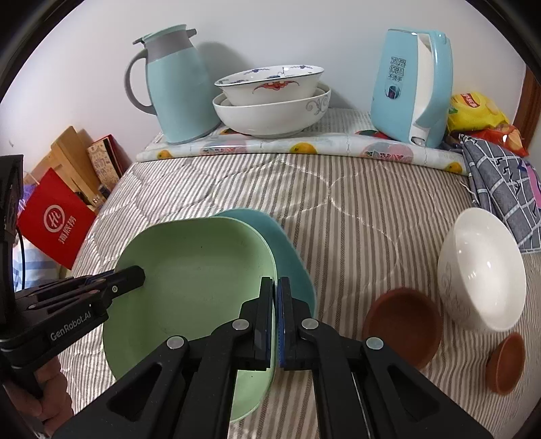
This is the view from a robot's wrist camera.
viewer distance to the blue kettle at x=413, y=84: 19.4 cm
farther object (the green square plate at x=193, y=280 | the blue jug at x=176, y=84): The blue jug
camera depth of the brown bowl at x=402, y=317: 13.8 cm
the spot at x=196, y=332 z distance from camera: 15.1 cm
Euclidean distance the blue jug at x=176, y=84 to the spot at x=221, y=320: 36.6 cm
